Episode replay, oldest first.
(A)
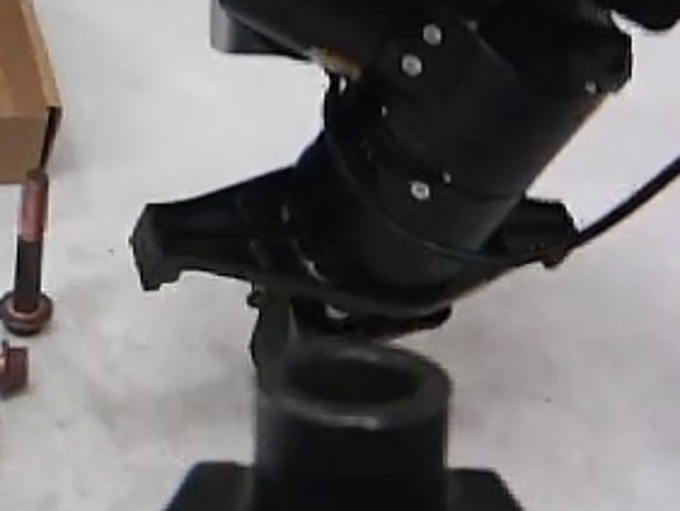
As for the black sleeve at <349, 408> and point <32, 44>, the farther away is point <32, 44>.
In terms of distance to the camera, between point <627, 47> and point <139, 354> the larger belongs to point <139, 354>.
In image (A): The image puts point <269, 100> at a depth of 61.3 cm.
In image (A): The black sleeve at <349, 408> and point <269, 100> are 51.7 cm apart.
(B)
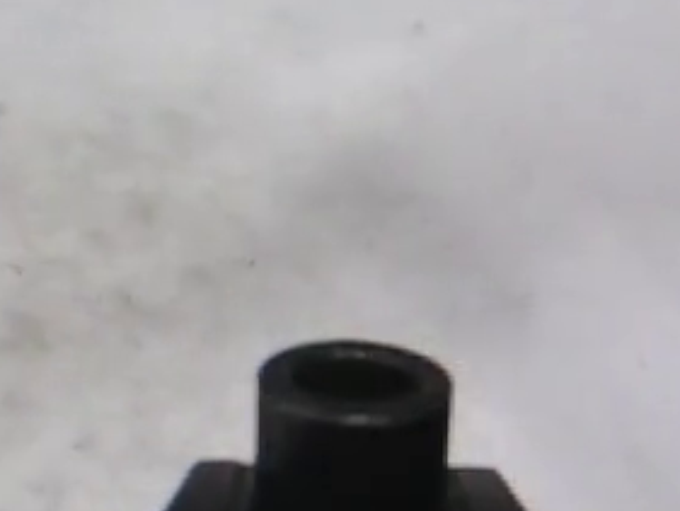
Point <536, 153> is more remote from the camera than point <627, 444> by 10.9 cm.
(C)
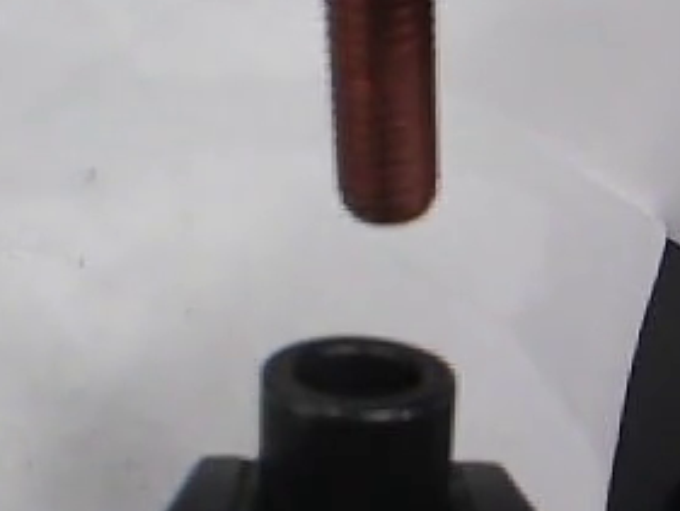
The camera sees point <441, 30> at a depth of 71.2 cm.
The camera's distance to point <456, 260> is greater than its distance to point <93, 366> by 17.1 cm.
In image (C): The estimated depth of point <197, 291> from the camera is 46.7 cm.
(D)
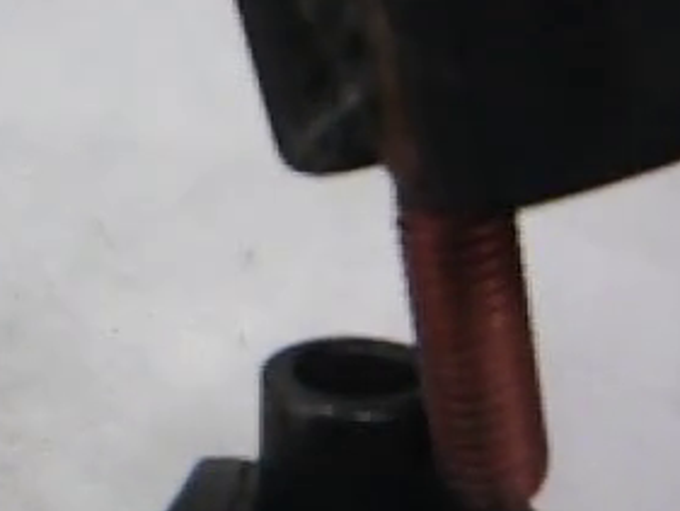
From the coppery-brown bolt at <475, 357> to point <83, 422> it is 31.9 cm.
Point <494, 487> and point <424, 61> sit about 3.9 cm from each other.
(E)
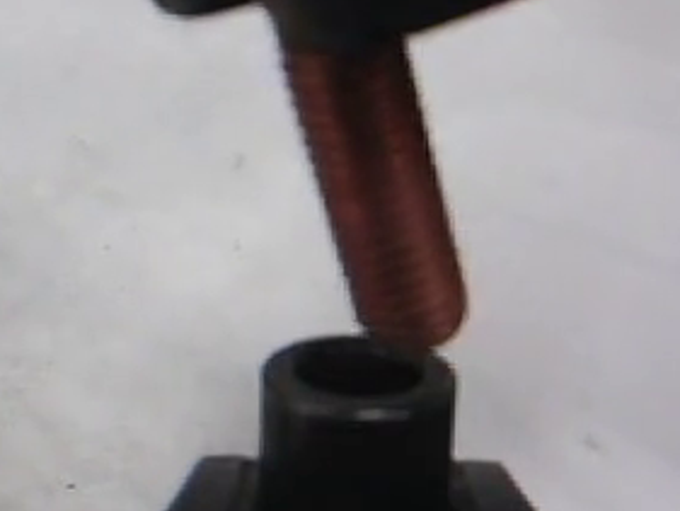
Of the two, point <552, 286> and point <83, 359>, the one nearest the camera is point <83, 359>.
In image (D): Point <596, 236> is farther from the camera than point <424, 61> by 57.1 cm.
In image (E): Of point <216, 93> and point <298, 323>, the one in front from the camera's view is point <298, 323>.
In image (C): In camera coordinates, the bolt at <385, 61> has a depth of 9.2 cm.
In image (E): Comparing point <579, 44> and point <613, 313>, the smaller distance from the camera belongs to point <613, 313>.
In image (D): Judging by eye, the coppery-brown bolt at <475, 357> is 9.5 cm from the camera.
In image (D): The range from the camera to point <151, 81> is 61.4 cm.
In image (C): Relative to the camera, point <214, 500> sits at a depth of 10.5 cm.
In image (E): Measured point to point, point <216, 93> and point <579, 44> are 26.1 cm apart.
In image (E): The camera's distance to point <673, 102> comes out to 68.0 cm.
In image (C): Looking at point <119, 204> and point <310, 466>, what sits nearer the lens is point <310, 466>.
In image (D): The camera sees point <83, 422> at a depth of 39.5 cm.
